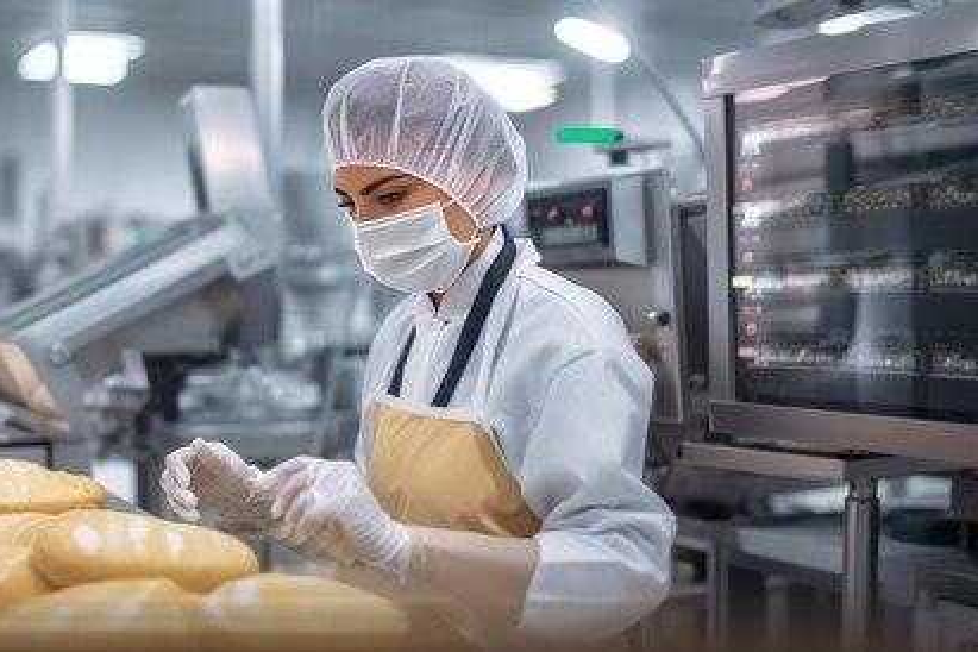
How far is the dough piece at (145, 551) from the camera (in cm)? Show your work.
Endpoints: (30, 546), (256, 553)
Actual size ~ 15.6 cm
Size in the image = sqrt((256 - 30)**2 + (553 - 546)**2) = 226 px
Focal length ~ 1290 px
Depth = focal length * actual size / size in the image = 1290 * 15.6 / 226 = 89.0 cm
